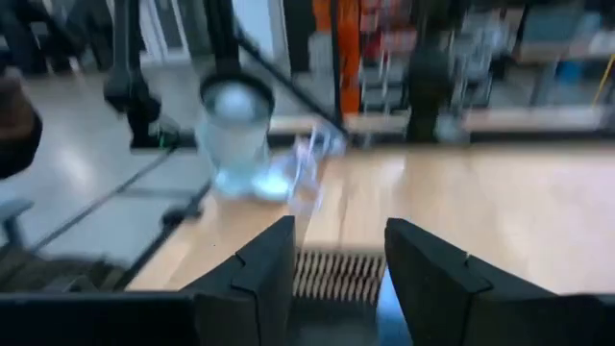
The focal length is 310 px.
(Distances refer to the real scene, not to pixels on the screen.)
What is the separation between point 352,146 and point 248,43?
266 millimetres

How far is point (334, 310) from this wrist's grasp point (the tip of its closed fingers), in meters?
0.21

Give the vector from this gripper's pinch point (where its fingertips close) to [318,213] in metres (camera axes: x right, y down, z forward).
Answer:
(0.002, 0.036, 0.317)

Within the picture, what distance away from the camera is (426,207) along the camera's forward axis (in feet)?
1.37

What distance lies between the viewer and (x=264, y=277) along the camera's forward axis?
0.06 m

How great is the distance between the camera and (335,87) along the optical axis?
2.67 m

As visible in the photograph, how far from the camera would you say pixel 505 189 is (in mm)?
435

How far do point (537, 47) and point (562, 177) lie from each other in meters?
1.92

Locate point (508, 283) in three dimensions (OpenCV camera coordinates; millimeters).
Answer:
(39, 22, 61)

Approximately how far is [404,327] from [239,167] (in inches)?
13.92

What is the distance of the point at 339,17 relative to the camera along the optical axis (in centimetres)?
232.9

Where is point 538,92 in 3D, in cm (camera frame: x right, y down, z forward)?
(161.6, -57.2, 217.2)

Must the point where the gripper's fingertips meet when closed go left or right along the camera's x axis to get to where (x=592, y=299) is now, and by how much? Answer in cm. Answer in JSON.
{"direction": "right", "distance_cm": 2.2}

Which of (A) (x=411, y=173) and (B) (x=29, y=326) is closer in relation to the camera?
(B) (x=29, y=326)

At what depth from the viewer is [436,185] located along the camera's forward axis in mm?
460

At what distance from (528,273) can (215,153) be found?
1.344ft

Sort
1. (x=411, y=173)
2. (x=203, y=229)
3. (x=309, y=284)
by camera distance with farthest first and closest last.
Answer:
1. (x=411, y=173)
2. (x=203, y=229)
3. (x=309, y=284)

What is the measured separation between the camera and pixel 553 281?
29.2 cm

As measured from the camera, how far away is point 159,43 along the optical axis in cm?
463.3

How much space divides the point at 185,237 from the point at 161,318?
0.40m

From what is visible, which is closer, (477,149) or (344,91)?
(477,149)

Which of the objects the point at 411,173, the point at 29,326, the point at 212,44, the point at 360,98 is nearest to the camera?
the point at 29,326

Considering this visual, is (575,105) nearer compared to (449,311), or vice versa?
(449,311)

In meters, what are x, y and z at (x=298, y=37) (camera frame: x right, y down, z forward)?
(-0.144, -1.745, 3.956)

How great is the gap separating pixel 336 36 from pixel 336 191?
87.87 inches

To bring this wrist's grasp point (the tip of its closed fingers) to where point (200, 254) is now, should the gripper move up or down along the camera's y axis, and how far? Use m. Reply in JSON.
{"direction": "down", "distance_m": 0.079}

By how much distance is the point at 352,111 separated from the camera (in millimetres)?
2661
